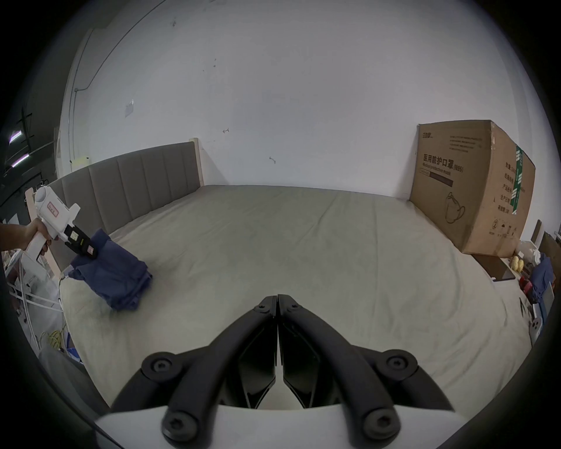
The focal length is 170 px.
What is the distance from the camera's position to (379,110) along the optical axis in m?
0.692

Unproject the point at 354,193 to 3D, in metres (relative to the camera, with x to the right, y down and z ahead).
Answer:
(0.432, -0.181, 0.896)

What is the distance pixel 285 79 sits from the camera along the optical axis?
74.7cm

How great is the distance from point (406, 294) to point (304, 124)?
3.142 ft

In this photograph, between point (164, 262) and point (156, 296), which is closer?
point (156, 296)

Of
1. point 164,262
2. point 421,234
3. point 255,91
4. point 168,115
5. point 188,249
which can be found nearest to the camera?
point 164,262

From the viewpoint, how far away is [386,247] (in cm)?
42.5

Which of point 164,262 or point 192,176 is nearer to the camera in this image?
point 164,262

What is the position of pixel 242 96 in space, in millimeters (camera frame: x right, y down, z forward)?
(-252, -842, 854)

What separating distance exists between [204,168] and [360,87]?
3.998ft

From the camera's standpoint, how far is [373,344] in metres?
0.196

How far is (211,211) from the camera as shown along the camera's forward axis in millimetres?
685

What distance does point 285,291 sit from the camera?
1.032 feet

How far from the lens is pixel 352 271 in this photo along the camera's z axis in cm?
35.5

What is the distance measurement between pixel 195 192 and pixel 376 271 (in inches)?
44.12

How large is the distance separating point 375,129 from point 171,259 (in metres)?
1.124

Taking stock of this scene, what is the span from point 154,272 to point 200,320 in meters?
0.215

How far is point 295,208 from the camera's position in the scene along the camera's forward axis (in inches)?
27.30

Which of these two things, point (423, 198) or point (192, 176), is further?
point (192, 176)

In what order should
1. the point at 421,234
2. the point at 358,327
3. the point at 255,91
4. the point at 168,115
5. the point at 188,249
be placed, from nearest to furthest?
the point at 358,327, the point at 188,249, the point at 421,234, the point at 255,91, the point at 168,115

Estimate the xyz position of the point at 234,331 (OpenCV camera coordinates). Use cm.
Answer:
(-2.1, 4.9, 6.5)

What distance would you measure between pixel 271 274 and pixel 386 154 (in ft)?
3.107

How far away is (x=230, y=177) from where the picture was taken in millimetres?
1143
